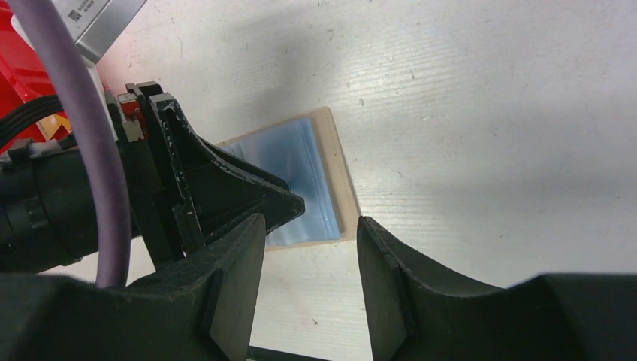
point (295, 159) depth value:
268 mm
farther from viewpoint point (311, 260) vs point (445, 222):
point (311, 260)
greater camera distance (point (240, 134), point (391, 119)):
point (240, 134)
